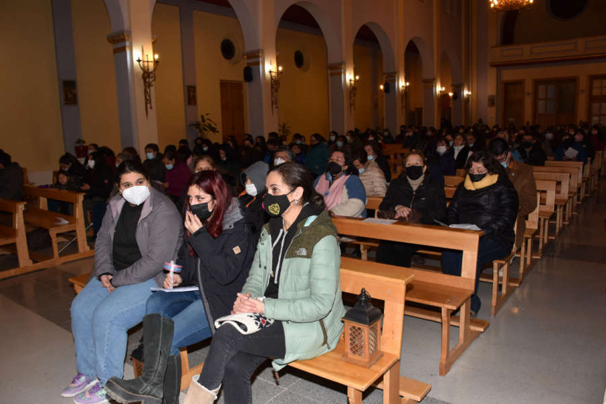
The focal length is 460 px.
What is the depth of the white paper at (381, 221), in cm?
380.7
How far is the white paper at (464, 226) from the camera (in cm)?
359.6
